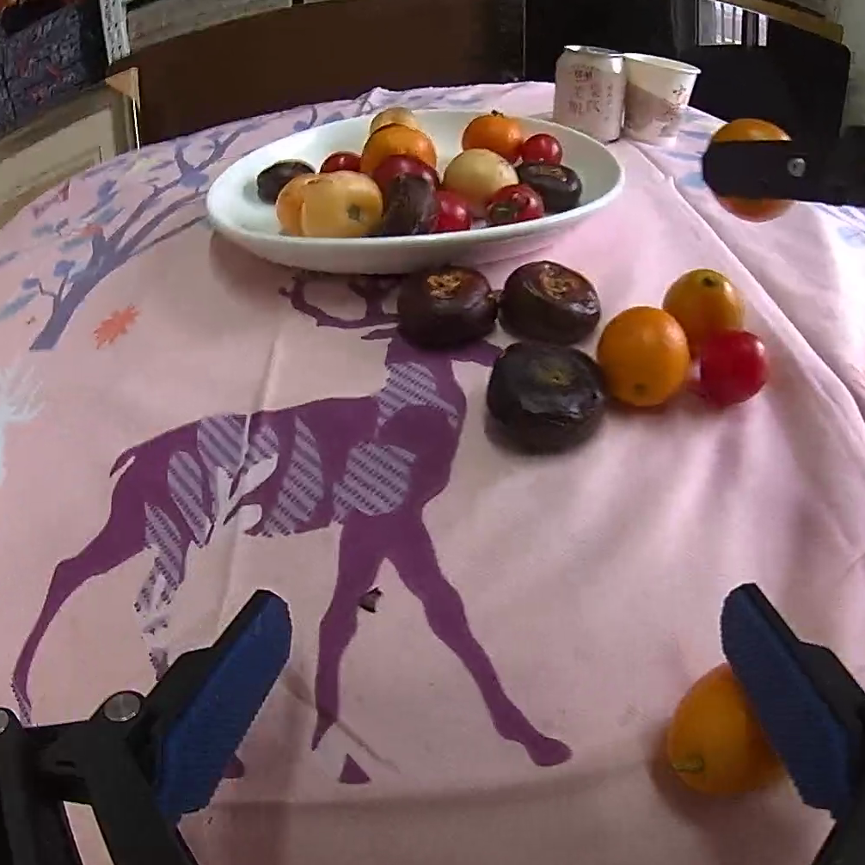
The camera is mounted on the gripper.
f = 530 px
Return the name of the smaller real object: the paper cup or the dark purple fruit at [447, 308].
the dark purple fruit
To place the red tomato at [733, 365] at the dark purple fruit at [447, 308], which direction across the image would it travel, left or right?
left
The paper cup stays put while the dark purple fruit at [447, 308] is moved to it. Is that move closer to the camera or farther from the camera?
farther
